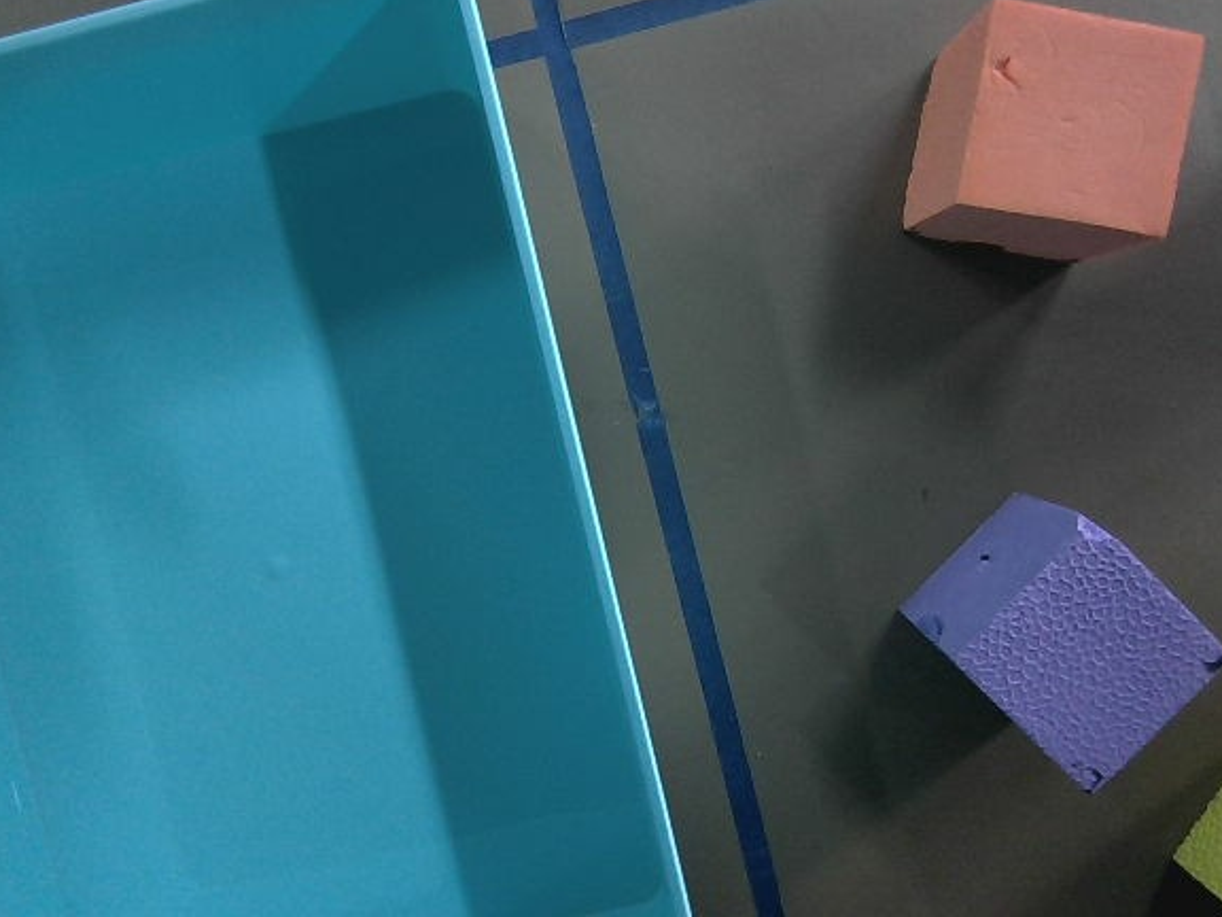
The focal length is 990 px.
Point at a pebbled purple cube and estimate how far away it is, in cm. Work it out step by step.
Position in the image: (1044, 608)
Edge pixels: (997, 701), (1139, 560)
Span in pixels = sqrt((1139 - 997)^2 + (701 - 560)^2) = 200 px
True span: about 6.0 cm
Depth = focal length * true span / span in pixels = 990 * 6.0 / 200 = 29.7 cm
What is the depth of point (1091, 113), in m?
0.287
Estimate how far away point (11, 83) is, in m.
0.266
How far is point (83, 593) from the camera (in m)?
0.360
